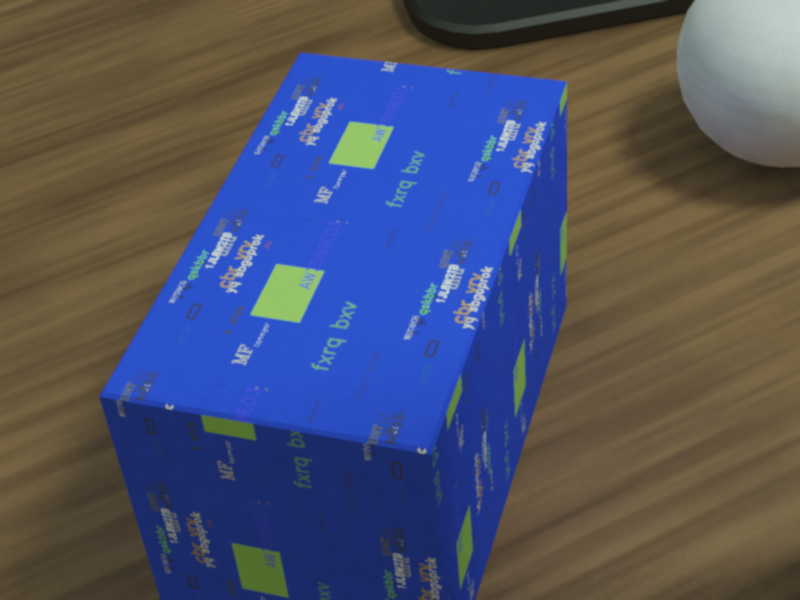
true distance the box seen at <352, 340> to the point at <794, 186> (millimetres)	200
3D distance between the point at <737, 258> and the point at <63, 269> (millimetres)	200
the box seen at <352, 340> vs the point at <794, 186> nearer	box seen at <352, 340>
the point at <737, 258> or the point at <86, 96> farther away	point at <86, 96>
excess range of the point at <553, 37> relative to the point at <63, 269> (millimetres)	70
range the point at <553, 37> to the point at <86, 96> (millimetres)	162
the point at <426, 209> distance from lens (millimetres)	349
measured depth of the point at <302, 537> (millimetres)	328
